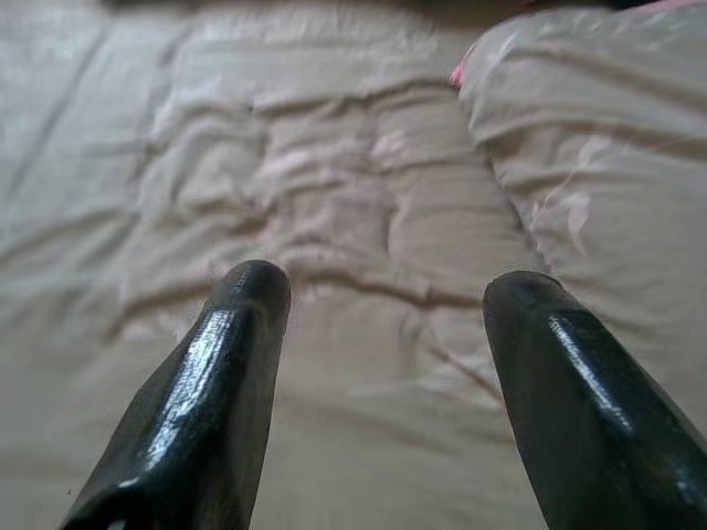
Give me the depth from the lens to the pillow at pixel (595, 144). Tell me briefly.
I'd say 374 mm.

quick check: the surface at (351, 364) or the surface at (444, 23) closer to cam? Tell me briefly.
The nearer one is the surface at (351, 364).

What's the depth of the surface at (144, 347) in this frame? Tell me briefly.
374 mm or so.

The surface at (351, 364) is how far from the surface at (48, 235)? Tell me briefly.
Somewhere around 355 mm.

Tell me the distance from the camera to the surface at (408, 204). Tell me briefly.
The surface at (408, 204) sits about 487 mm away.

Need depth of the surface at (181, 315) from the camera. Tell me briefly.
It's 393 mm away.

